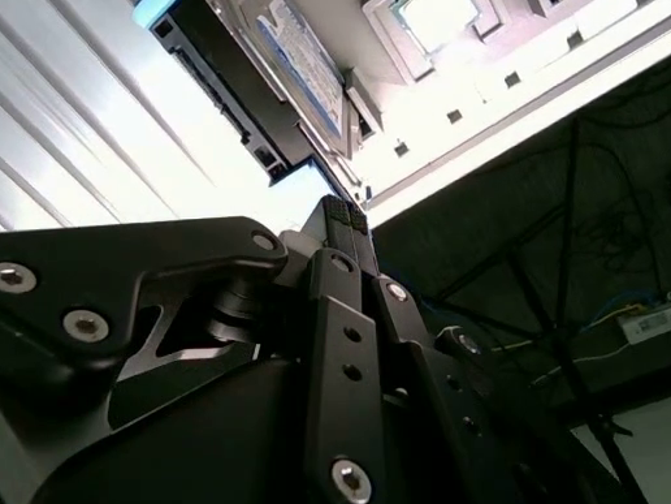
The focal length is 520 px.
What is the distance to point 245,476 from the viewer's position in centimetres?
6.6

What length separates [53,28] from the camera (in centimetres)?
31.1

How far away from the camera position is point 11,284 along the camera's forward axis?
0.224 feet

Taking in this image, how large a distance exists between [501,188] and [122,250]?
49.64 inches

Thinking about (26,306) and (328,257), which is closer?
(26,306)

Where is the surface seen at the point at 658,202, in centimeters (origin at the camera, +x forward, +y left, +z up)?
(129.1, -78.4, 11.9)

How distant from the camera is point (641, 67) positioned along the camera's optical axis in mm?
326

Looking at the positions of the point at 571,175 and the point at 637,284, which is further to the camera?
the point at 637,284

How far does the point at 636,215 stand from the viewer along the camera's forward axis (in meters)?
1.307

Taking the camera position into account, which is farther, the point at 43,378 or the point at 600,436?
the point at 600,436

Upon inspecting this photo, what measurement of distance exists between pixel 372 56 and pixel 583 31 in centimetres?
12.5

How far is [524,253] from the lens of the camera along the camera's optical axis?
1336 mm

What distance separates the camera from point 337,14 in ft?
0.991

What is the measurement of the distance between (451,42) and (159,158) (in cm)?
20.6

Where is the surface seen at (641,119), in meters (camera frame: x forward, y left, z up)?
(1.191, -0.684, 0.296)

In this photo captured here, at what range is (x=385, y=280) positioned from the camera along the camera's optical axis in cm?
13.2

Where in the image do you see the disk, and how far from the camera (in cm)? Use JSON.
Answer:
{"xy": [282, 68], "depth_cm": 19.9}

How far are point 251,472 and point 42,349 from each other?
0.032 m
